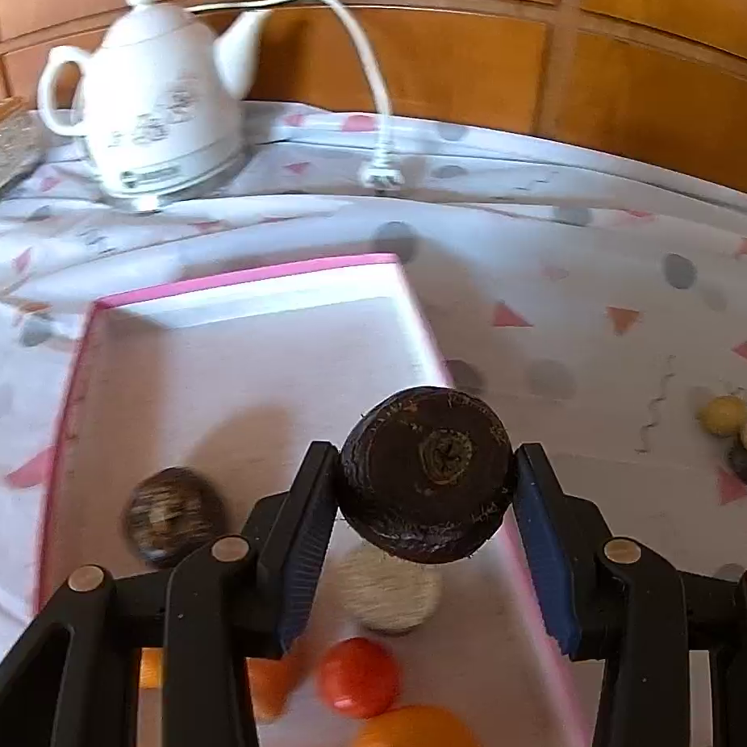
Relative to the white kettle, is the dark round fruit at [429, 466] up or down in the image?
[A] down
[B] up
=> [A] down
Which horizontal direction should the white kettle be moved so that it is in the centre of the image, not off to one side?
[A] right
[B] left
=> [A] right
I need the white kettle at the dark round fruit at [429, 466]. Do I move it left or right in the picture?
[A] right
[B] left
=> [A] right
